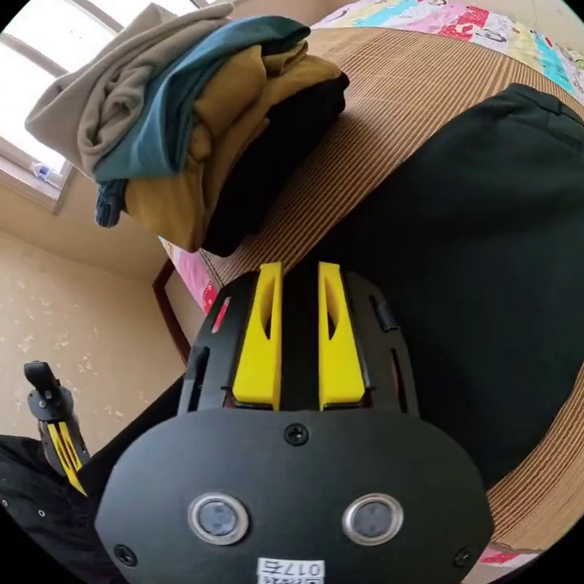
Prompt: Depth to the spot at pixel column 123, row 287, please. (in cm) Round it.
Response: The spot at pixel column 123, row 287 sits about 110cm away.

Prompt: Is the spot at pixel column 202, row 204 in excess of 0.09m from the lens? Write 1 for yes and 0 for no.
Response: 1

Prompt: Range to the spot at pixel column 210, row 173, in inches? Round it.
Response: 7in from the camera.

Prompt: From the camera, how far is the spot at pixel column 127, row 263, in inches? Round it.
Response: Depth: 44in.

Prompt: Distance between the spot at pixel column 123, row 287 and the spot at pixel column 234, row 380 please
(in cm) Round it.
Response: Looks like 147cm.

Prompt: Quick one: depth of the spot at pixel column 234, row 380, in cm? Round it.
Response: 7cm.

